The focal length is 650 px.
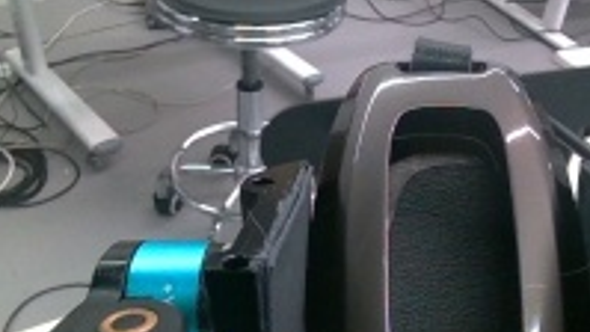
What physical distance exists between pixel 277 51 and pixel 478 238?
5.786 feet

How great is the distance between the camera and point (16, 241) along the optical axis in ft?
4.295

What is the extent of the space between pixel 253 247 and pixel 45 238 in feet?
4.360

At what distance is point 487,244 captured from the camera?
0.093 metres

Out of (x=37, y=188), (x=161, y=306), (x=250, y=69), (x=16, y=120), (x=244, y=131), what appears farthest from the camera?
(x=16, y=120)

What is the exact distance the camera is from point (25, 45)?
63.92 inches

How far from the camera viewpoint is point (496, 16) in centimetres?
234.2

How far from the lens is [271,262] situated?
8.0cm

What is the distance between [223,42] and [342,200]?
925 millimetres

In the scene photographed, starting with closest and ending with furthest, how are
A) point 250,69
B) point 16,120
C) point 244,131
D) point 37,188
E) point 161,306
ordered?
point 161,306 < point 250,69 < point 244,131 < point 37,188 < point 16,120

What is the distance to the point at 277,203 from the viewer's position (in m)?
0.093

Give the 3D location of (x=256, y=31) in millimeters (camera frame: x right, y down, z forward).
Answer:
(-53, -199, 993)

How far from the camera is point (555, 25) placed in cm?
219.1

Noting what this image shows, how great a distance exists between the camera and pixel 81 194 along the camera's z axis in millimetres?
1428

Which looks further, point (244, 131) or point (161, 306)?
point (244, 131)

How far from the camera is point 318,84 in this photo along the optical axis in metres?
1.828

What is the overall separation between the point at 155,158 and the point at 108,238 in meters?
0.274

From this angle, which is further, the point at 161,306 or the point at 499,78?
the point at 499,78

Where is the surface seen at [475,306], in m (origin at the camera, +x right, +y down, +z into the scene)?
(0.026, 0.020, 0.090)

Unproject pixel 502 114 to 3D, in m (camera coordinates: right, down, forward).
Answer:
(0.033, -0.008, 0.099)

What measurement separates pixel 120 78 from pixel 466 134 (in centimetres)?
178.7

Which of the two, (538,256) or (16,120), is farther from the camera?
(16,120)

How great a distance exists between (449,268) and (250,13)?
0.930 metres
